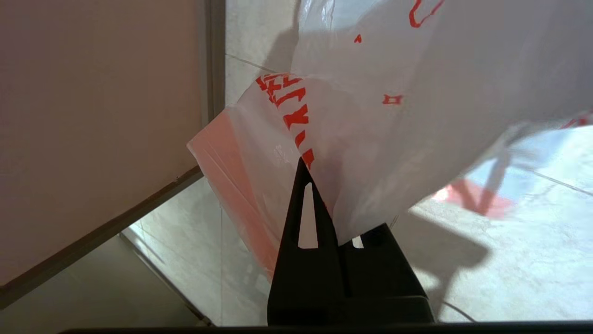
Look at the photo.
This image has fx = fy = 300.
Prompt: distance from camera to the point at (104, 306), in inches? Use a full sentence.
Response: In camera coordinates, the point at (104, 306) has a depth of 34.0 inches.

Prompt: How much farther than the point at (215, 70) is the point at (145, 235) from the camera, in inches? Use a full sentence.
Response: With the point at (215, 70) set to zero depth, the point at (145, 235) sits at 18.6 inches.

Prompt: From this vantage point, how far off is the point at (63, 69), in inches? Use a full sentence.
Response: The distance between the lens and the point at (63, 69) is 10.5 inches.

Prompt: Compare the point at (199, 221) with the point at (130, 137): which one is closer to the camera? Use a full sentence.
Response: The point at (199, 221) and the point at (130, 137) differ in depth, and the closer of them is the point at (130, 137).

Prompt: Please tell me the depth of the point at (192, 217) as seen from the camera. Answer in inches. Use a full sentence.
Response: The point at (192, 217) has a depth from the camera of 27.9 inches.

